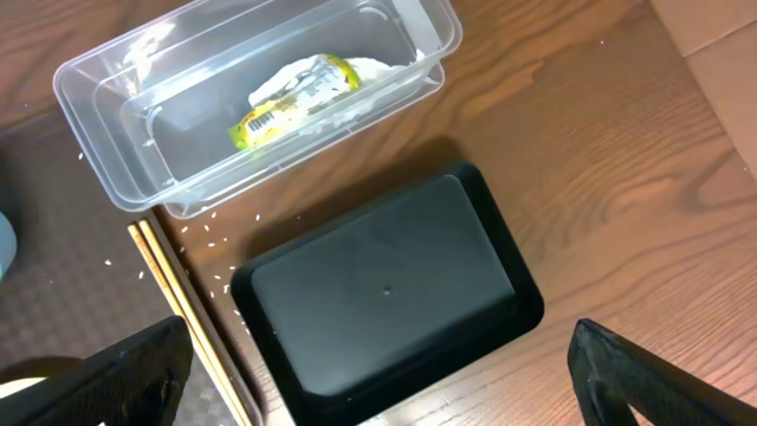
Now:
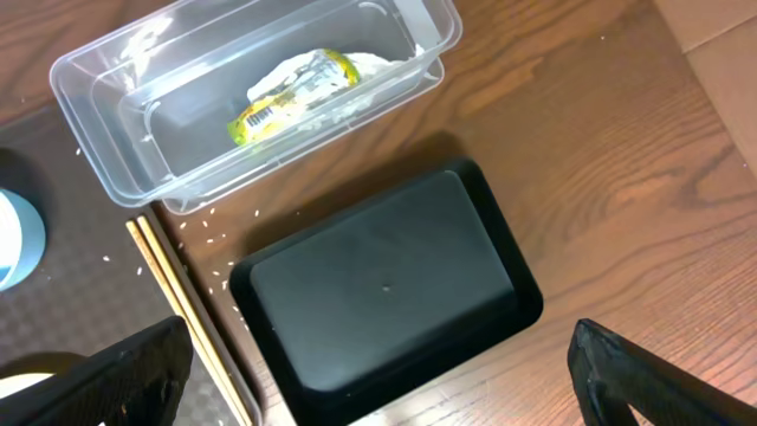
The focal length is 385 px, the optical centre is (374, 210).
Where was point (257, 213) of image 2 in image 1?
[258, 217]
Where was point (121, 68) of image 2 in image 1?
[123, 73]
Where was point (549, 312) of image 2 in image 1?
[550, 316]
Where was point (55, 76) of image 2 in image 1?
[58, 81]
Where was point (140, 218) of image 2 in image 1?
[141, 222]
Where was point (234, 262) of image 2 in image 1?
[236, 266]
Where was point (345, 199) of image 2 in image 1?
[346, 203]
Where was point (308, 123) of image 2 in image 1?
[309, 128]
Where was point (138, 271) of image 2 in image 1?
[140, 275]
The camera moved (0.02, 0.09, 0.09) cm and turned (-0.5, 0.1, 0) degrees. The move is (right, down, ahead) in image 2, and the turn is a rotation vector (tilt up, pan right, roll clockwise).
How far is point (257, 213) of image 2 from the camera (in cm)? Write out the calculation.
Same point in image 1: (258, 217)
Lens distortion: small
Without the rotation = (258, 217) rotated by (0.5, -0.1, 0) degrees = (257, 214)
Disparity in y = 214 - 213 = 1 px, too small to triangulate
Depth by eye: about 40.1 cm
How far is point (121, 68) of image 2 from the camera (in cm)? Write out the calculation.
Same point in image 1: (123, 73)
Lens distortion: small
Without the rotation = (123, 73) rotated by (0.5, -0.1, 0) degrees = (121, 69)
Disparity in y = 69 - 68 = 1 px, too small to triangulate
Depth by eye: about 33.5 cm
